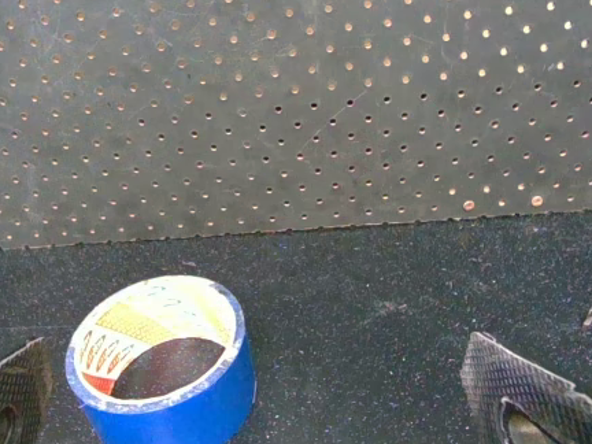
Identify whether the pegboard seen at [88, 97] is left or right of the gripper in the image. Reply in plain English.

From what I can see, left.

Identify whether the blue tape roll seen at [195, 417] is left or right of the gripper in the image. Reply in plain English.

From what I can see, left.

What vertical offset, in the gripper frame, lies between the blue tape roll seen at [195, 417] and the gripper's approach axis? Roughly is fine. Reply in plain English.

Moving 11 cm down aligns it.

In the approach direction, what's the distance between the fingertips and the pegboard seen at [88, 97]? Roughly is fine. Reply in plain English.

That'd be 25 cm.

